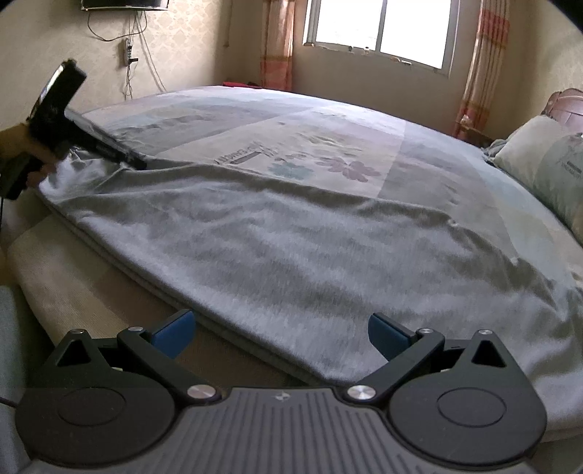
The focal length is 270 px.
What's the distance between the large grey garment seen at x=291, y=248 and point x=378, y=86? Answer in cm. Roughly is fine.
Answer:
The distance is about 247 cm.
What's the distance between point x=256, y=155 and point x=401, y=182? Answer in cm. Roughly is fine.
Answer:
The distance is about 25 cm.
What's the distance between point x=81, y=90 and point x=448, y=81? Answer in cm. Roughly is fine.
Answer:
The distance is about 282 cm.
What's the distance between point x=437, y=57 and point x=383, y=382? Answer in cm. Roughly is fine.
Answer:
The distance is about 276 cm.
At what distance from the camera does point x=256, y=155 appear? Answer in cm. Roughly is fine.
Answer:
About 44 cm from the camera.
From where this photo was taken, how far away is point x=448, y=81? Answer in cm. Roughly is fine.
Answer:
Approximately 170 cm.
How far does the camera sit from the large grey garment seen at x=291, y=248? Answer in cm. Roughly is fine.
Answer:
Approximately 23 cm.
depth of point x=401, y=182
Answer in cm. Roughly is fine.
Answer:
41 cm or so.
